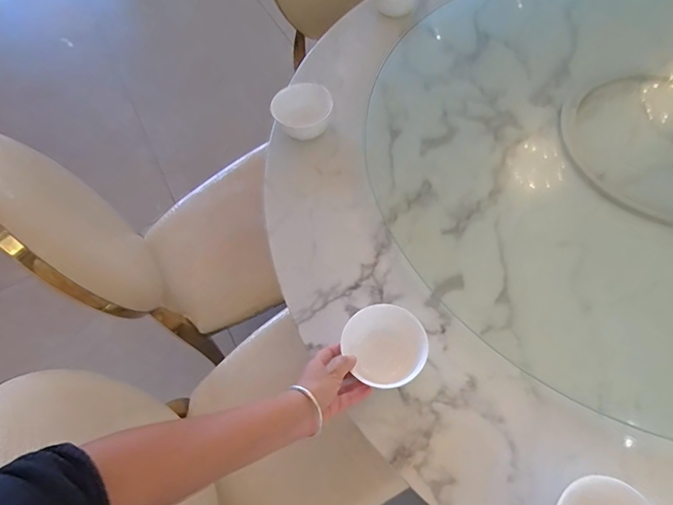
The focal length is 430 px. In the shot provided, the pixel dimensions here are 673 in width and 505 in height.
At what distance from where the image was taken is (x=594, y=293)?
0.616m

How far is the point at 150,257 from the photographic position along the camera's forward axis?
106.4 cm

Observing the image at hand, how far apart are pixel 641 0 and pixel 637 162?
1.662ft

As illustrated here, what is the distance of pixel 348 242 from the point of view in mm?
694

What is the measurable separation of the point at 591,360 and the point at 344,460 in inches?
18.99

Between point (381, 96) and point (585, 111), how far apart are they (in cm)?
39.0

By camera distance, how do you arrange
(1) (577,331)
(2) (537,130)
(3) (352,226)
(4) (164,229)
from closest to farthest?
(1) (577,331), (3) (352,226), (2) (537,130), (4) (164,229)

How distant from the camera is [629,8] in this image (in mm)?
925

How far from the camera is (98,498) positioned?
0.976 feet

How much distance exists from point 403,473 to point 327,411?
13.3 centimetres

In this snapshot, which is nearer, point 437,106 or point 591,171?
point 591,171

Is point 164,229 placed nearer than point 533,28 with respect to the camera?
No

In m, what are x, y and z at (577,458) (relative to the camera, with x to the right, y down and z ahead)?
(0.305, 0.260, 0.522)

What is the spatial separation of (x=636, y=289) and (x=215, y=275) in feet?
2.864

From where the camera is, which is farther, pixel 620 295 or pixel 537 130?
pixel 537 130

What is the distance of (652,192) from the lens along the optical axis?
678 millimetres

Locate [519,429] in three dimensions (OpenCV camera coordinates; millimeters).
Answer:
(242, 233, 549)

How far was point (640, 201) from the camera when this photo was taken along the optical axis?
2.206 ft

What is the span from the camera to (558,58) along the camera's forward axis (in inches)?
34.06

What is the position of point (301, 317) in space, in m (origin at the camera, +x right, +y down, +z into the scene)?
(-0.051, 0.098, 0.648)

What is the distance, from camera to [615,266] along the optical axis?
0.631 meters

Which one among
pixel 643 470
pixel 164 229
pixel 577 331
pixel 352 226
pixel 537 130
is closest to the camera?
pixel 643 470

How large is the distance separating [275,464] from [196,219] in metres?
0.607
